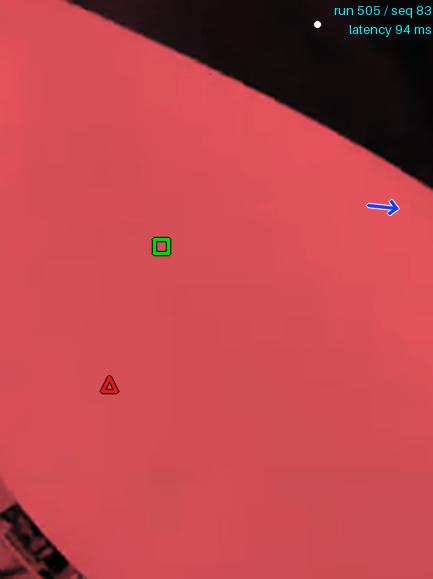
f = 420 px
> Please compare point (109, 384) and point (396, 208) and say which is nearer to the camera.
point (396, 208)
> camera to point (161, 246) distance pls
206 mm
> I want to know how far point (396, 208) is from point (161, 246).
115 mm
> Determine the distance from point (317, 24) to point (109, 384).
250 mm
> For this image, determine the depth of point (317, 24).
125 mm
